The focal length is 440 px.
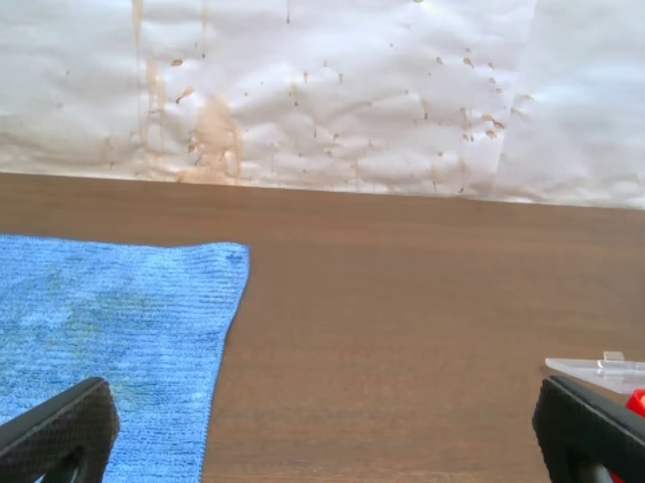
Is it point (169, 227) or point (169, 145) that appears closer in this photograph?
point (169, 227)

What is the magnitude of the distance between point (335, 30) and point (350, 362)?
0.40 m

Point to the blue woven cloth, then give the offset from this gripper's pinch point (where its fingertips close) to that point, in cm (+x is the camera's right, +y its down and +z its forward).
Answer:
[57,337], offset (-20.2, 3.8, 23.2)

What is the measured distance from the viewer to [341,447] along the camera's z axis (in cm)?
27.4

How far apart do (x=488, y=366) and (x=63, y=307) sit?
35.0 cm

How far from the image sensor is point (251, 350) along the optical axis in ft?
1.11

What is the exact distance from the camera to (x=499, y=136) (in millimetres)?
596

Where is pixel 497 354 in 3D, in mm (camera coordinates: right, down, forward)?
(143, 93, 357)

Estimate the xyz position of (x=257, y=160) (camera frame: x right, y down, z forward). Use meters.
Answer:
(-0.091, -0.113, 0.604)

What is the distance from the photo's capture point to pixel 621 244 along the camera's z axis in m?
0.54

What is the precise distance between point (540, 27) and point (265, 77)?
1.140 feet

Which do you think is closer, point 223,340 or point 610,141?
point 223,340

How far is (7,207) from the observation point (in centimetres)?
50.6

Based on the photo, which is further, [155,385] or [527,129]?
[527,129]

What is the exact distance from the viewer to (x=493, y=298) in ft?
1.39

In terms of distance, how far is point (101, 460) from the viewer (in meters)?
0.09

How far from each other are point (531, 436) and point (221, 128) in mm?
491

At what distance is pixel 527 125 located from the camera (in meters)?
0.59
